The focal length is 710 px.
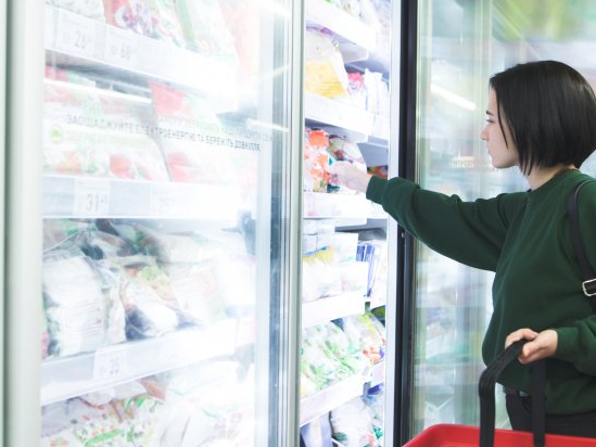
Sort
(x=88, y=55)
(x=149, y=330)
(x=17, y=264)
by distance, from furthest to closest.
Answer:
1. (x=149, y=330)
2. (x=88, y=55)
3. (x=17, y=264)

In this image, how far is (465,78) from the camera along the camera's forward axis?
9.19ft

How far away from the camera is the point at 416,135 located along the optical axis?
2.37 metres

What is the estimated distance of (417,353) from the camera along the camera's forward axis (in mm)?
2440

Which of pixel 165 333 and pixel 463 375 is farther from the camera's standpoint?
pixel 463 375

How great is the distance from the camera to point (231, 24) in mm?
1900

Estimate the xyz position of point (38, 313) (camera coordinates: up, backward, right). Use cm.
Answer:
(-14, -108, -40)

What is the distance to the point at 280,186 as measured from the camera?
1759 millimetres

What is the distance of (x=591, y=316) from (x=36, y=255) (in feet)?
3.47

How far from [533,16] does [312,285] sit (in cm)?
141

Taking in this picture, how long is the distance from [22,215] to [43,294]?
324 millimetres

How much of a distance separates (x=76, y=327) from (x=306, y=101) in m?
1.00

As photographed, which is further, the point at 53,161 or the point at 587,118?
the point at 587,118

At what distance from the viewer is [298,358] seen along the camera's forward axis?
5.86 ft

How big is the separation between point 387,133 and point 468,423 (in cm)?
119

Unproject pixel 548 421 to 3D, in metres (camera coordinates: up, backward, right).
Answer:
(-0.44, -1.59, 0.56)

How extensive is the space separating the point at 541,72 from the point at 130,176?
0.94 m

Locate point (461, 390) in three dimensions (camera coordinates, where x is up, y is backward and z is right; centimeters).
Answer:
(-65, -278, 64)

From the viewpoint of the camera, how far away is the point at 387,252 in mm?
2703

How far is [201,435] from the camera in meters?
1.68

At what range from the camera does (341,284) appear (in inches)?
95.7

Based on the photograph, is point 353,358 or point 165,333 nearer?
point 165,333

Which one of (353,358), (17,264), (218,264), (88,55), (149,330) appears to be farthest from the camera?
(353,358)
